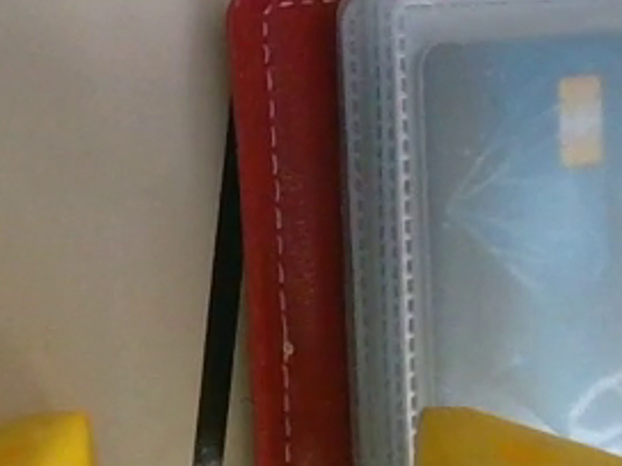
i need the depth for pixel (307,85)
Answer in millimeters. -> 100 millimeters.
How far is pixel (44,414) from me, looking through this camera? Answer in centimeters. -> 9.2 centimeters.
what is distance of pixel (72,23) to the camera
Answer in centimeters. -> 8.8 centimeters.
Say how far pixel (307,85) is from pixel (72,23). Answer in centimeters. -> 2.7 centimeters.
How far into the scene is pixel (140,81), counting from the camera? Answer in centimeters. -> 9.4 centimeters.
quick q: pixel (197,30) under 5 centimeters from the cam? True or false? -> False.
